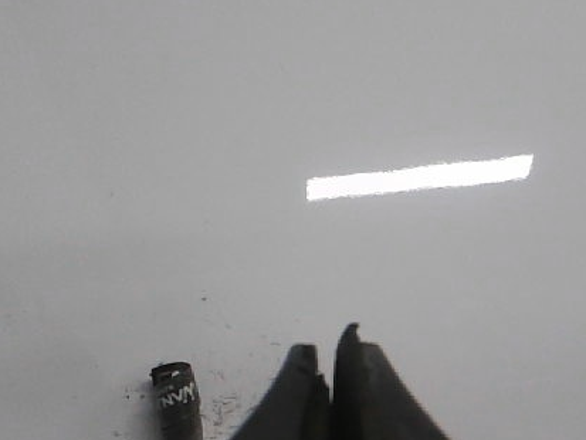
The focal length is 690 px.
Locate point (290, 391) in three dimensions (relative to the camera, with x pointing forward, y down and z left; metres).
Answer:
(0.104, 0.026, 0.000)

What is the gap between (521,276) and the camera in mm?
363

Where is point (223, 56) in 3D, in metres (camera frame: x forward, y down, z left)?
(0.353, -0.082, 0.034)

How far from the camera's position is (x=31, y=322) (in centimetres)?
35.0

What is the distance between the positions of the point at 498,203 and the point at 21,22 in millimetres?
253

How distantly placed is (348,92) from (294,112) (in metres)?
0.030

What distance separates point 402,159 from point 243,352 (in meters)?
0.129

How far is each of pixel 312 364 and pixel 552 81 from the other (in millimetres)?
295

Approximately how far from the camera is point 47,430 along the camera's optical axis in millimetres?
352

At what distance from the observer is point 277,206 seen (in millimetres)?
356

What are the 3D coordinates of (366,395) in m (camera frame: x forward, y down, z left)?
(0.099, 0.025, -0.011)

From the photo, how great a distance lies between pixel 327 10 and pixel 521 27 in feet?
0.334

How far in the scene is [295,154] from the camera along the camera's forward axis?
1.168 ft

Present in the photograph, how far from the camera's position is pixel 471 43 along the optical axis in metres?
0.358

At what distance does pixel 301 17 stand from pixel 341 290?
0.140 m

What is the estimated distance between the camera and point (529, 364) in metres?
0.364

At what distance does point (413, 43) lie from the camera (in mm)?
357

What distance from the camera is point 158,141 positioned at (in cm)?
35.2
